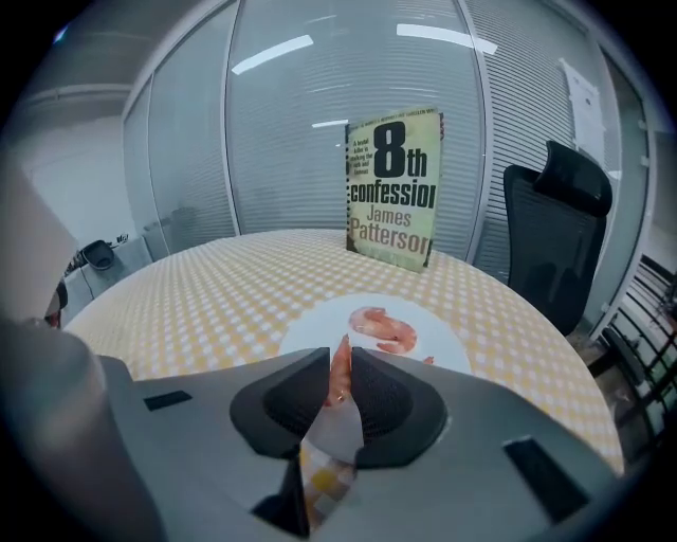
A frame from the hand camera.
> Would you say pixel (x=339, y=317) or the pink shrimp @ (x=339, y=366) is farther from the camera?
pixel (x=339, y=317)
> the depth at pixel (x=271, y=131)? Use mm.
498
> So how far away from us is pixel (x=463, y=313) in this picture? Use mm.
156
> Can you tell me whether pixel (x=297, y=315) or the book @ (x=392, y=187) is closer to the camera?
pixel (x=297, y=315)
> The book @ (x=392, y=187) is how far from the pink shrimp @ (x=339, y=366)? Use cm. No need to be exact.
25
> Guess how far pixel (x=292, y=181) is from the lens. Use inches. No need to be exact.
23
